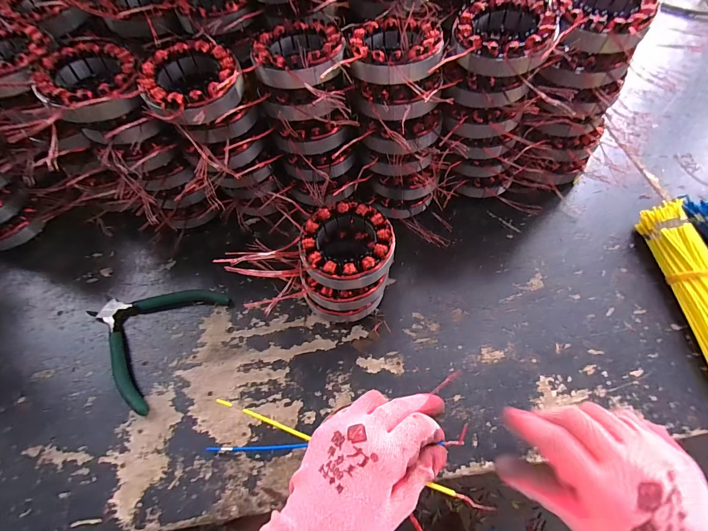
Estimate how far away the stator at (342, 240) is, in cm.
32.2
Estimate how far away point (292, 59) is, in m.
0.303
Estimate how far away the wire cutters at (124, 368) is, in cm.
36.6
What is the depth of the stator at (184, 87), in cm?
30.8
